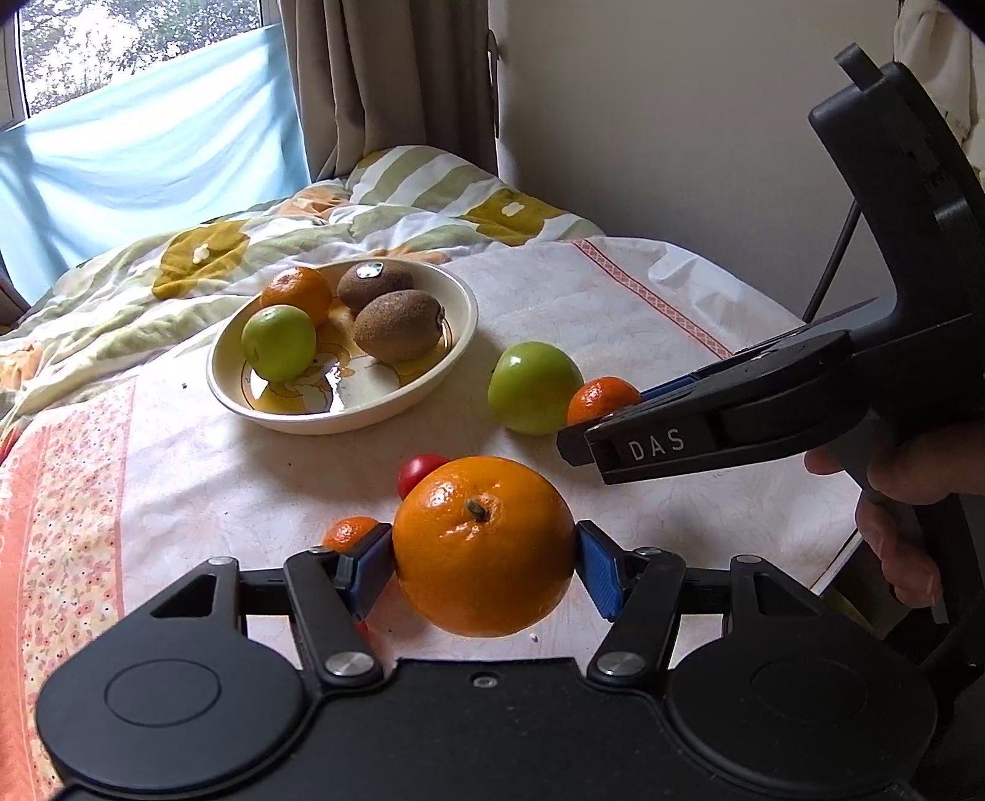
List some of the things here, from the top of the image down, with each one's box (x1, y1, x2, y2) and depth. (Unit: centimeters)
1. beige curtain: [280, 0, 496, 180]; 93.1 cm
2. white bowl: [207, 258, 478, 435]; 30.1 cm
3. brown kiwi: [337, 261, 414, 314]; 33.3 cm
4. brown kiwi: [353, 289, 444, 363]; 28.9 cm
5. green apple: [241, 305, 316, 382]; 28.0 cm
6. green apple: [488, 342, 584, 435]; 25.2 cm
7. red tomato: [397, 454, 450, 500]; 23.2 cm

